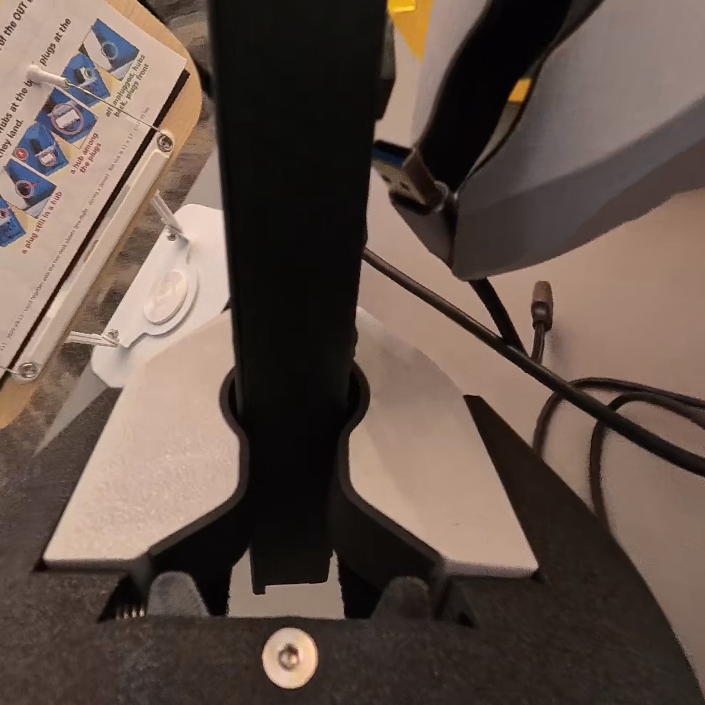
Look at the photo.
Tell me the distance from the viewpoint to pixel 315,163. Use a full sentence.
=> The camera is separated from pixel 315,163 by 5.9cm.
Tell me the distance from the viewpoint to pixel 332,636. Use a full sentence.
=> From where the picture was taken, pixel 332,636 is about 5.2cm away.
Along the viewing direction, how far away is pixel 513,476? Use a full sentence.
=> From the look of it, pixel 513,476 is 8.1cm from the camera.
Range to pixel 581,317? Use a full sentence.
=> Pixel 581,317 is at a depth of 28.6cm.
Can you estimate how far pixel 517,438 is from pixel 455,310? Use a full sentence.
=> In the real scene, pixel 455,310 and pixel 517,438 are separated by 19.5cm, point to point.
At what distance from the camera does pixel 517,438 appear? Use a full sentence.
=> Pixel 517,438 appears at a camera distance of 8.9cm.
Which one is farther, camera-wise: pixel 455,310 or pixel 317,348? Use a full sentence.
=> Seen from the camera, of pixel 455,310 and pixel 317,348 the further one is pixel 455,310.
